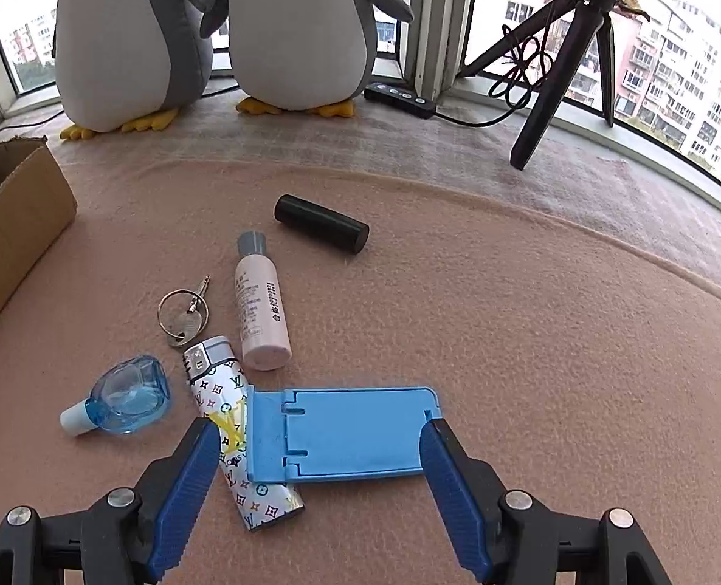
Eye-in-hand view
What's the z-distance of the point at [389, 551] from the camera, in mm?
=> 115mm
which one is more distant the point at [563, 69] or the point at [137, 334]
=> the point at [563, 69]
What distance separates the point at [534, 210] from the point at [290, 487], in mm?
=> 226mm
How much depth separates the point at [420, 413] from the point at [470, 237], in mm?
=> 72mm
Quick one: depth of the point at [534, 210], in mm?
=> 237mm
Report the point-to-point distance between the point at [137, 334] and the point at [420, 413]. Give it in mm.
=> 139mm
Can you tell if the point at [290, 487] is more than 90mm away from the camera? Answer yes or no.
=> yes
